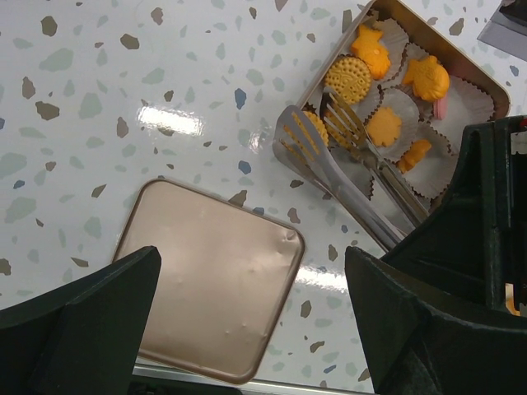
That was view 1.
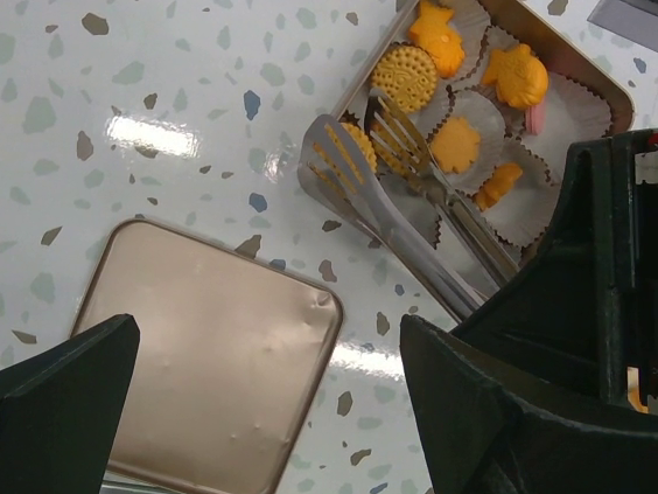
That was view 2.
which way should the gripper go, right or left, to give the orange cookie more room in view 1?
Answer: left
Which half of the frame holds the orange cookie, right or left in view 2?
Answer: right
